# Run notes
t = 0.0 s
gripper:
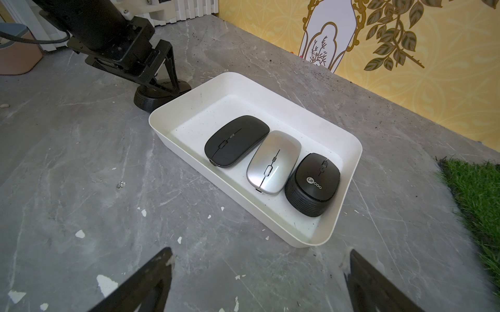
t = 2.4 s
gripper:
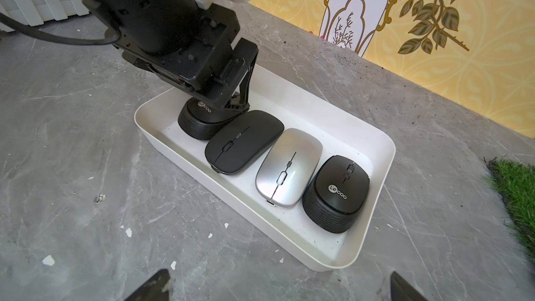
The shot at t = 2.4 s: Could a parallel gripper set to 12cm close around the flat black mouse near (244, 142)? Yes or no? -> yes
